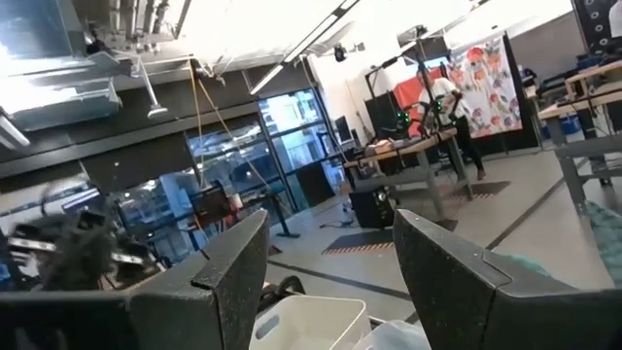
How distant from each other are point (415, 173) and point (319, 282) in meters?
1.52

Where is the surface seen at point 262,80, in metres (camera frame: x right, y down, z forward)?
(-0.792, -1.573, 5.426)

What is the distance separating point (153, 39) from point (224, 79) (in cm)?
170.2

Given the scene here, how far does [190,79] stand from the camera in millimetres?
4916

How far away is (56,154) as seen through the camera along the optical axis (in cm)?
399.9

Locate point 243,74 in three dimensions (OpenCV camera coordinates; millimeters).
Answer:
(-1117, -1660, 5380)

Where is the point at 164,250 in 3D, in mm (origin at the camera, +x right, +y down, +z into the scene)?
(-2012, 1089, 4396)

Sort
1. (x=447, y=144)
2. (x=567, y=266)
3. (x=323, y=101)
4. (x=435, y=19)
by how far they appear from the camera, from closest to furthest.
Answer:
1. (x=567, y=266)
2. (x=447, y=144)
3. (x=435, y=19)
4. (x=323, y=101)

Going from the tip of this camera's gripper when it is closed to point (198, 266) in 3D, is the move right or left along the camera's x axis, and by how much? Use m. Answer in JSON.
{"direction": "left", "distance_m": 0.034}

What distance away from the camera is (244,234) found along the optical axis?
84 millimetres

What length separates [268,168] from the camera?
533.6 cm

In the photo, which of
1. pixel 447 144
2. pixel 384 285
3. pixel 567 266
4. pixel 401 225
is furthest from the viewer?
pixel 447 144

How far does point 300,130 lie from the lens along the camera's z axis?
5626 millimetres

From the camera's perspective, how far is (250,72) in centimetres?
542.8

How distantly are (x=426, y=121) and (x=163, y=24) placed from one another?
123.03 inches

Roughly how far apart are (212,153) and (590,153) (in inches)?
174.11

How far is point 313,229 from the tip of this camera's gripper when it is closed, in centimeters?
454.5

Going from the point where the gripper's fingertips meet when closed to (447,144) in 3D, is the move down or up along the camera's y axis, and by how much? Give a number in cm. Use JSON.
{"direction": "up", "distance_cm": 32.7}

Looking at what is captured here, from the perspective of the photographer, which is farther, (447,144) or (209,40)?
(209,40)

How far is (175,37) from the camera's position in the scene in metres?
3.75

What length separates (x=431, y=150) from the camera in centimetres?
347.6

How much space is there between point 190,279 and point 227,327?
14mm

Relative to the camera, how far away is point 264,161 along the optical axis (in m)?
5.31

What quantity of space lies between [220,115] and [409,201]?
3199mm

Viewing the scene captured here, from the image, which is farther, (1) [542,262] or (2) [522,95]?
(2) [522,95]

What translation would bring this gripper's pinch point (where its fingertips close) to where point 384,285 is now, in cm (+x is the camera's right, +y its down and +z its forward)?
(55.9, 83.9, 228.7)

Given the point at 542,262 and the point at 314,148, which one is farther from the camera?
the point at 314,148
